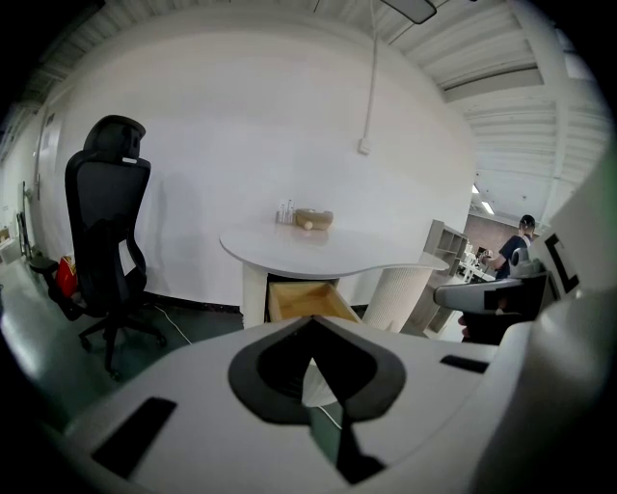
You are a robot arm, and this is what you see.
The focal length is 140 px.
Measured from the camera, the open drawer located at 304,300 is 0.508 metres away.
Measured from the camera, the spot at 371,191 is 0.910 metres away.
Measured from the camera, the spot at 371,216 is 0.968 metres away.
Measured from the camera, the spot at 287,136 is 0.695 metres away.
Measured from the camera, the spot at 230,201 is 0.742 metres away.
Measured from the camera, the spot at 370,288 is 1.194 metres away.
